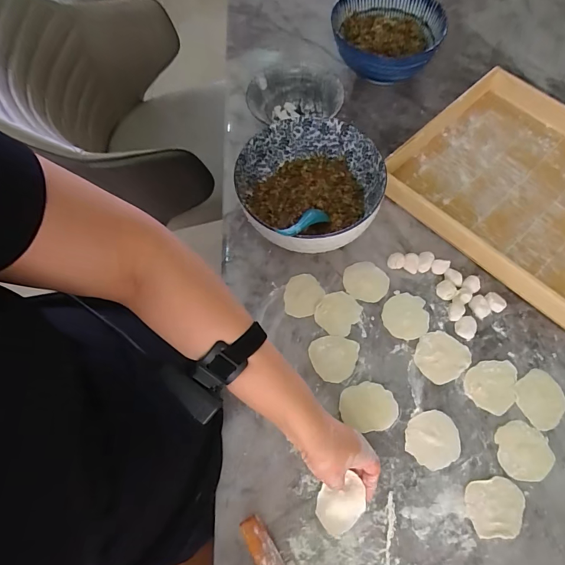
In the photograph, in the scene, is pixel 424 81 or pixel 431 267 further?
pixel 424 81

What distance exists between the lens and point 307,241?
0.48m

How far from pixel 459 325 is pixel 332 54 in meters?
0.58

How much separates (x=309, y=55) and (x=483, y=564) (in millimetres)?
897

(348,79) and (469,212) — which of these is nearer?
(469,212)

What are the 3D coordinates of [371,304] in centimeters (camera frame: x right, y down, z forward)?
(13.7, 3.5, 53.9)

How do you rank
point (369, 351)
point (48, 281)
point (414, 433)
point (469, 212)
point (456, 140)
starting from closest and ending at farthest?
1. point (48, 281)
2. point (414, 433)
3. point (369, 351)
4. point (469, 212)
5. point (456, 140)

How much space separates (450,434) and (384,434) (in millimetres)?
88

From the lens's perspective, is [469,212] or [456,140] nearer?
[469,212]

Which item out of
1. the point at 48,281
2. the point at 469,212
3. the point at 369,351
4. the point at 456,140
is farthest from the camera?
the point at 456,140

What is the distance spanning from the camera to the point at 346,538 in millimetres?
405

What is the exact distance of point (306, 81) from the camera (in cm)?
65.9

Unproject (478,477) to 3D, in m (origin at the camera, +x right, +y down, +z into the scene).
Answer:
(0.251, 0.249, 0.416)

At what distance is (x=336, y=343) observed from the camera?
1.692 feet

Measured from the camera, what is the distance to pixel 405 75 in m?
0.66

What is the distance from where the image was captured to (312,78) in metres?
0.65

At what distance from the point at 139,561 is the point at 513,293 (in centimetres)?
57.9

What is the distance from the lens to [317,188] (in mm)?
572

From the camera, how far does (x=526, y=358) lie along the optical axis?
1.564 ft

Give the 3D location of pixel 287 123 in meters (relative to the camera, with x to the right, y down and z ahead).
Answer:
(0.012, -0.233, 0.570)

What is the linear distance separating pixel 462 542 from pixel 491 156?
0.60 meters

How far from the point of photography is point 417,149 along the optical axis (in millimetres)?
640

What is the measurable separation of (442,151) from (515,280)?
27.1 centimetres
